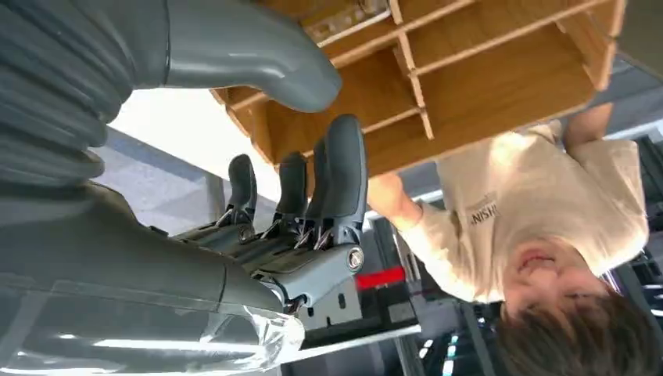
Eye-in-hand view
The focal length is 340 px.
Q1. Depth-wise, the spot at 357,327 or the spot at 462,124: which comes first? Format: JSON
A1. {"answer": "spot at 462,124"}

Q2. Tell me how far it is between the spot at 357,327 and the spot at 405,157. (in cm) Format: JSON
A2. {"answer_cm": 87.5}

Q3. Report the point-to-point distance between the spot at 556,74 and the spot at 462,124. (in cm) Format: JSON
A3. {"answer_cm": 6.5}

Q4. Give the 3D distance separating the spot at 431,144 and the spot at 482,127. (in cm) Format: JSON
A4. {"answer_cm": 3.3}

